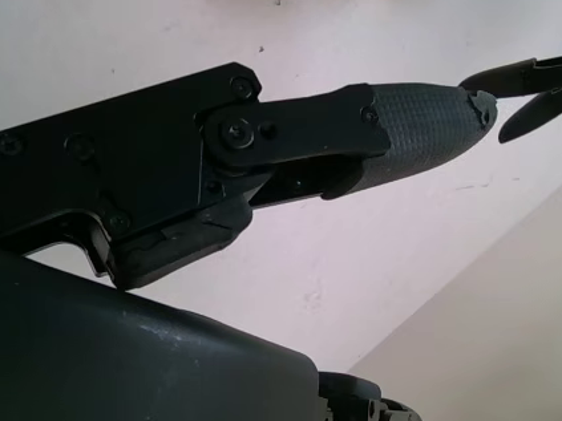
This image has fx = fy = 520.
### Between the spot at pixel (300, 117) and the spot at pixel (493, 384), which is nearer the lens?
The spot at pixel (300, 117)

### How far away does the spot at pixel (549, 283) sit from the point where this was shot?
82.1cm

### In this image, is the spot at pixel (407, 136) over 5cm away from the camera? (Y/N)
Y

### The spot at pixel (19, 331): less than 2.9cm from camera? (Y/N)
N

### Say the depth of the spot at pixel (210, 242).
8.5cm

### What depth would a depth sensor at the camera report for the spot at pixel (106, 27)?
21.8cm

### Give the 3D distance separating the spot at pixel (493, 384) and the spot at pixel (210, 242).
75.3cm

